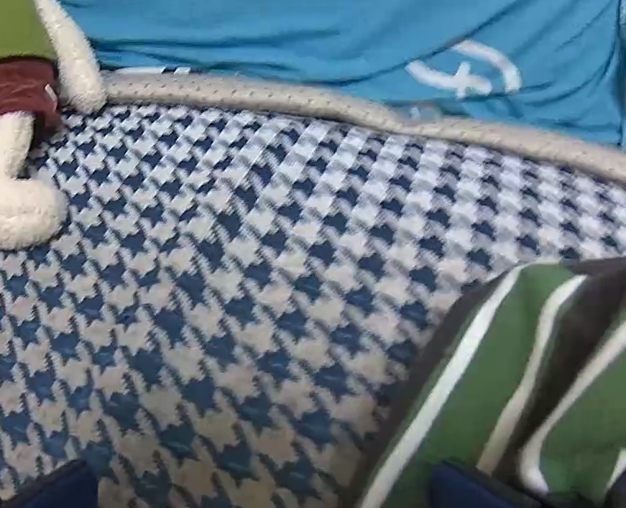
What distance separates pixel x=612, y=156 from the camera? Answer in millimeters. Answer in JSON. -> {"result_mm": 321}
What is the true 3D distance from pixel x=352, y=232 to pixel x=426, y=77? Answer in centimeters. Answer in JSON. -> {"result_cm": 14.9}
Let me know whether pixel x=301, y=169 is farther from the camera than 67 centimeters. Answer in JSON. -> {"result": false}
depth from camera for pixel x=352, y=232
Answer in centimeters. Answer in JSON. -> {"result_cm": 26.8}
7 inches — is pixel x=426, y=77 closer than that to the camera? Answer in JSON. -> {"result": false}
